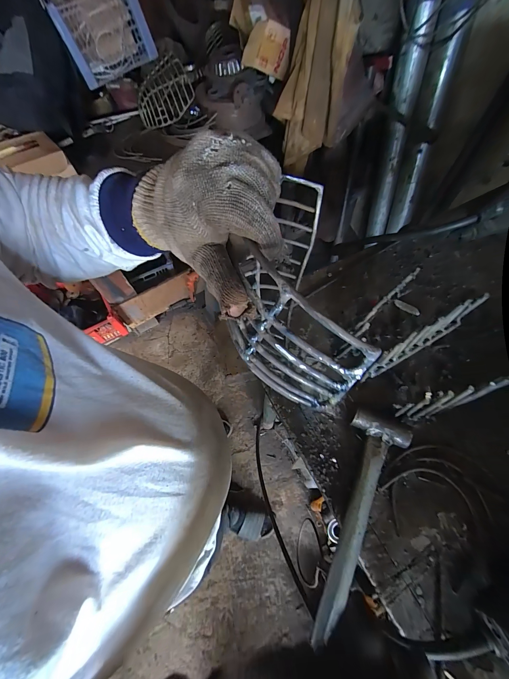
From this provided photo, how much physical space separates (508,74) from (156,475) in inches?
45.72

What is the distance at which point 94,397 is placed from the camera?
0.728 ft

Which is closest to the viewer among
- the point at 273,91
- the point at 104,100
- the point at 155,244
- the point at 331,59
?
the point at 155,244

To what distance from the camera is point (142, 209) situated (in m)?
0.220

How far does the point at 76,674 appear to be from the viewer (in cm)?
20.0

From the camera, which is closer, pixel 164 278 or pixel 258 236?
pixel 258 236

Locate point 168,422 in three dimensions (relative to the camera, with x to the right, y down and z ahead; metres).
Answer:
(-0.082, 0.079, 0.257)

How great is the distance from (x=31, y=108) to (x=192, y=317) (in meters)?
0.963

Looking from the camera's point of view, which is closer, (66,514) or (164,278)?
(66,514)

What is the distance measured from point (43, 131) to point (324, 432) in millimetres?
1260

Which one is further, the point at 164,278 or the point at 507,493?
the point at 164,278

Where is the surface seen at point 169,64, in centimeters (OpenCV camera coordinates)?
(-27.6, -89.1, 87.7)

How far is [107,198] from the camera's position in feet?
0.754

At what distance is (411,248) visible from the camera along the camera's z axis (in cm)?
50.3

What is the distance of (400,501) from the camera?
325 millimetres

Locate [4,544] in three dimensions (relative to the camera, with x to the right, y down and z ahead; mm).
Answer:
(-129, 106, 140)

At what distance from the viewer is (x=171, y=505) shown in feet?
0.761

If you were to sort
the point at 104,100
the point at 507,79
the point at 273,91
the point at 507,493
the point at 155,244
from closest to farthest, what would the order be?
the point at 155,244 → the point at 507,493 → the point at 507,79 → the point at 273,91 → the point at 104,100

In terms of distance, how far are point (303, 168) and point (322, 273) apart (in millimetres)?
574

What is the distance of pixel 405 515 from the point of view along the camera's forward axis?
0.319 meters

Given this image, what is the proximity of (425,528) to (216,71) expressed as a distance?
1.200 m

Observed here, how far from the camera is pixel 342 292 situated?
458mm

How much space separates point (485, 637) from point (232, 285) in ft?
1.249
